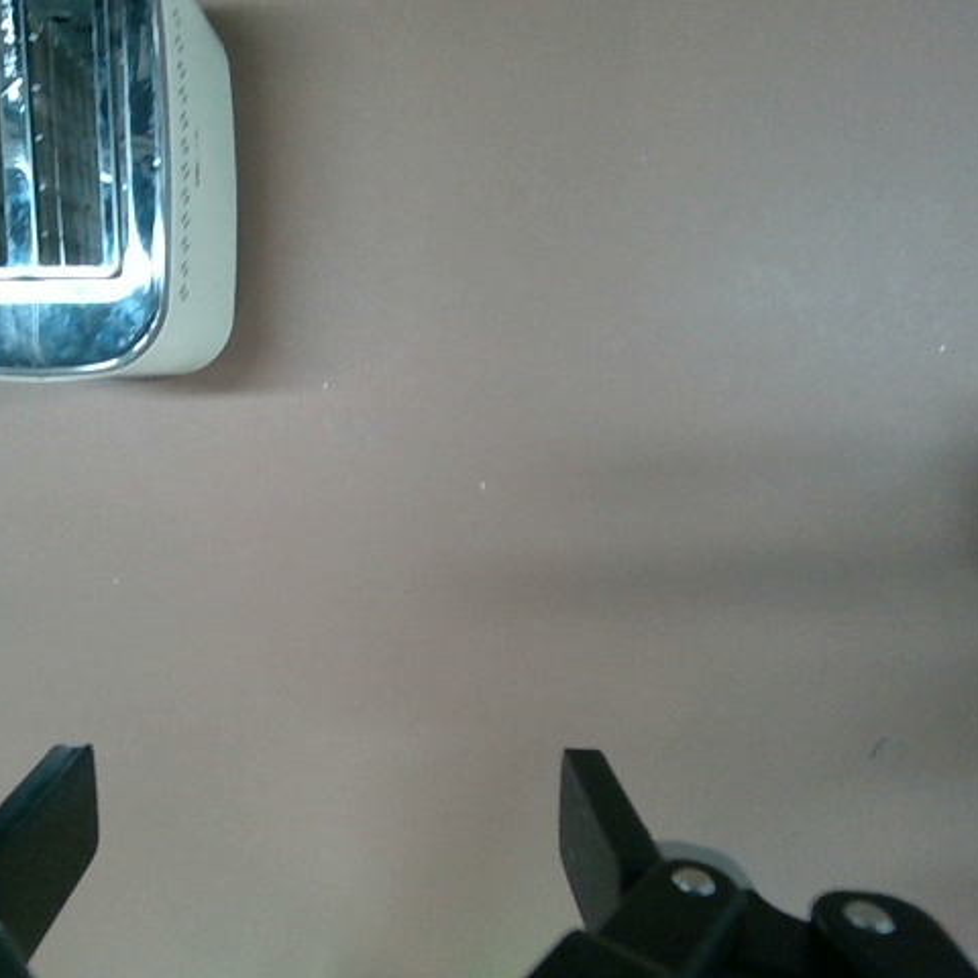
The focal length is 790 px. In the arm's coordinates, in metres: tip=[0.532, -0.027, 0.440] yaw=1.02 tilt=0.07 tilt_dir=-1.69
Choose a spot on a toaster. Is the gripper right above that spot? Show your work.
Toaster: at (56, 133)
Where the gripper would land: (399, 511)
Gap right in the picture ≈ -0.178 m
Gap up in the picture ≈ 0.231 m
Picture right, in the arm's axes = (cos(yaw), sin(yaw)) = (cos(1.02), sin(1.02)) = (0.523, 0.852)
Picture up, in the arm's axes = (-sin(yaw), cos(yaw)) = (-0.852, 0.523)
Move = gap right * picture right + gap up * picture up = -0.178 * (0.523, 0.852) + 0.231 * (-0.852, 0.523) = (-0.290, -0.031) m
Goal = tip + move = (0.532, -0.027) + (-0.290, -0.031) = (0.242, -0.058) m
Length of the move = sqrt((-0.290)^2 + (-0.031)^2) = 0.292 m
Lined up (within 0.02 m)? 0.292 >= 0.02, so no
